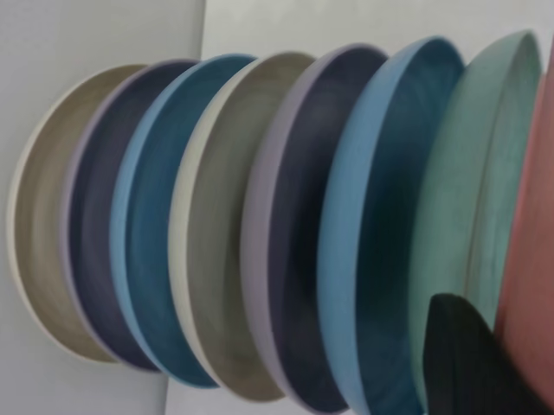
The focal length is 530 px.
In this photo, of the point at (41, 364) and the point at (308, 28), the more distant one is the point at (41, 364).
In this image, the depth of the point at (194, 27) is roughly 15.5 inches.
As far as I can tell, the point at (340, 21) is 12.3 inches from the camera.
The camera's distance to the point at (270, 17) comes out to 13.5 inches.
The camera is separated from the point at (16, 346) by 14.3 inches.
